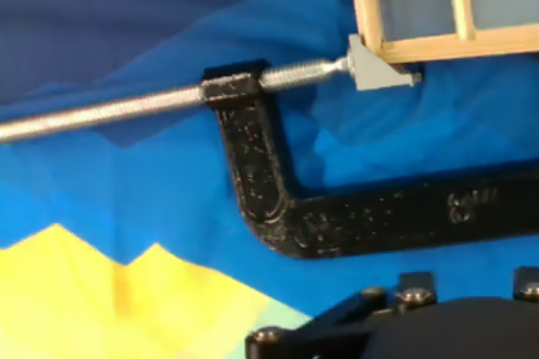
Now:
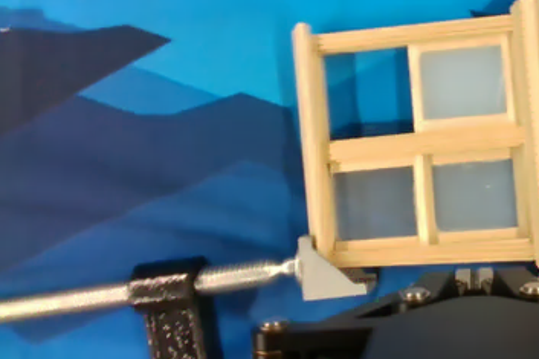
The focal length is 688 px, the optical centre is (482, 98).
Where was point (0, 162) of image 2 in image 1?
out of view
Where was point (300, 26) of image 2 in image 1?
out of view
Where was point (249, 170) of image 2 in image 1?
out of view
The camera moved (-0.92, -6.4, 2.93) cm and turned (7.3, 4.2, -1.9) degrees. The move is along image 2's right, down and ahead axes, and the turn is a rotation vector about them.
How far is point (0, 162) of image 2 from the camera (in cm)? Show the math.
In image 1: out of view, so can't triangulate
Depth: about 41.4 cm
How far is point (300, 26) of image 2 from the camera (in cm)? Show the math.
In image 1: out of view, so can't triangulate
Depth: about 38.7 cm
